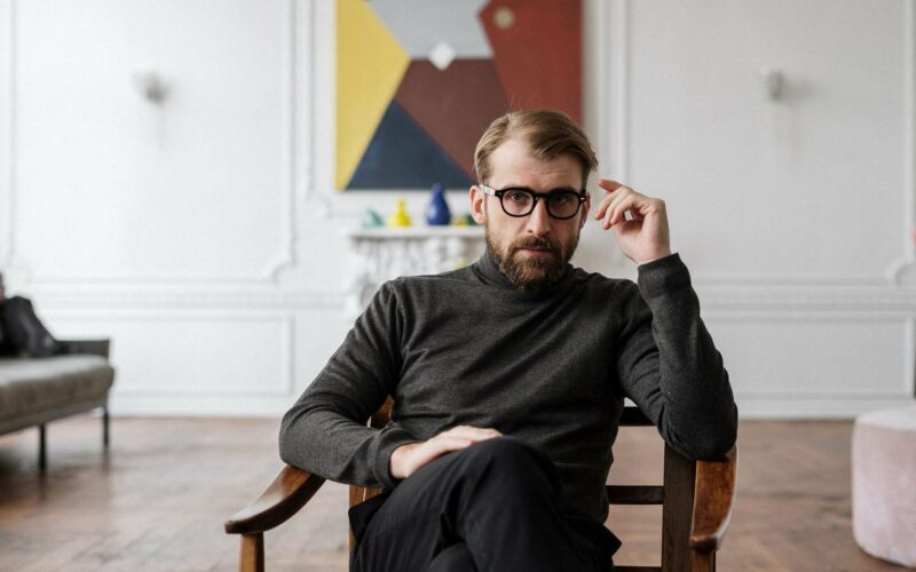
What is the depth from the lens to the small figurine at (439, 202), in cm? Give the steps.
Opposite edges: (438, 183), (438, 226)
Real size across the view ~ 26.6 cm
Apparent size = 226 - 183 = 43 px
Focal length ~ 860 px
Depth = focal length * real size / apparent size = 860 * 26.6 / 43 = 532.0 cm
